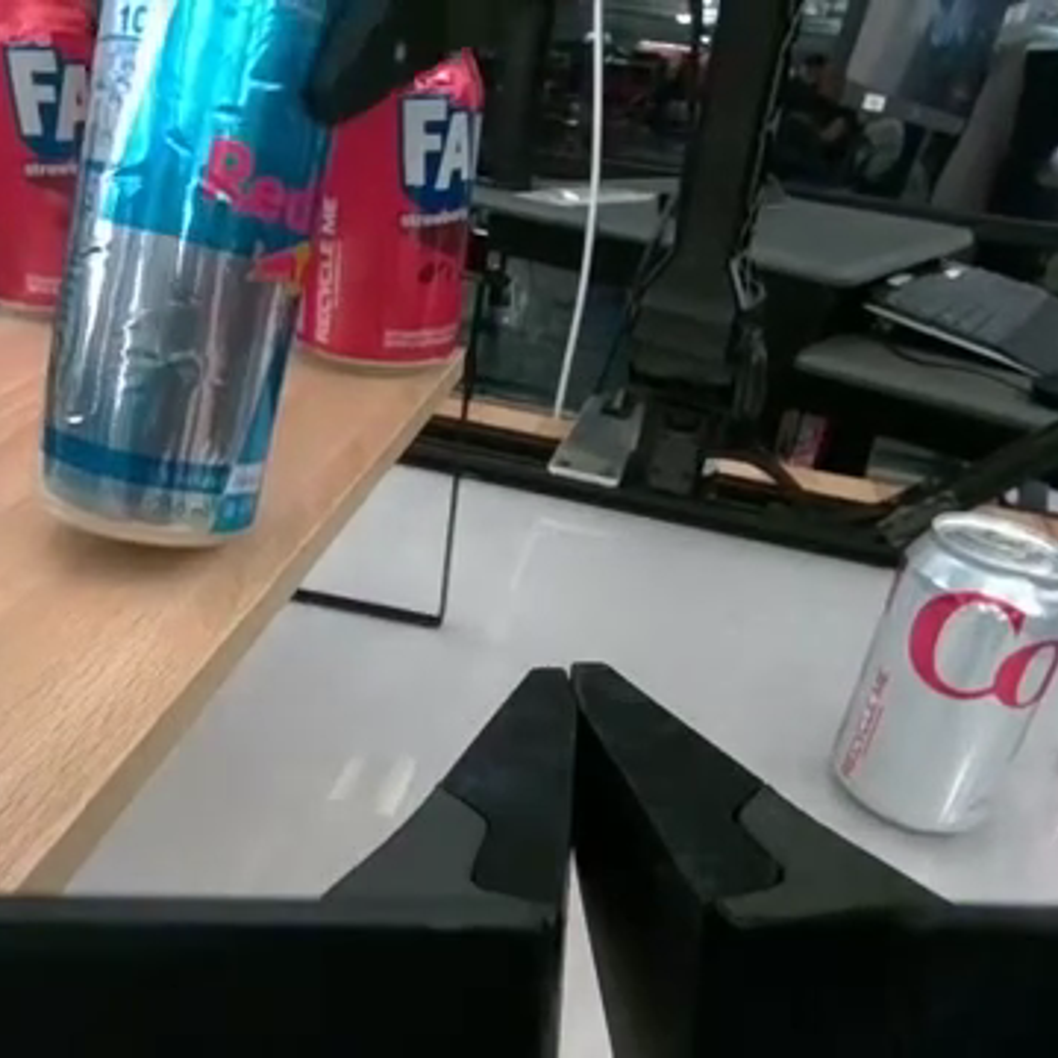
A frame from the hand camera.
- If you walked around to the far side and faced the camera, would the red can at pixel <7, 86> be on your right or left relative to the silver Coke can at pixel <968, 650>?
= right
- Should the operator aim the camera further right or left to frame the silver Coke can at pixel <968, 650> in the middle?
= right
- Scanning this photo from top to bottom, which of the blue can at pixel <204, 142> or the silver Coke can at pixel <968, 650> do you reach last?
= the silver Coke can
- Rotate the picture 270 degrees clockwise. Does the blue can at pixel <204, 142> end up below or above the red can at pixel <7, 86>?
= above
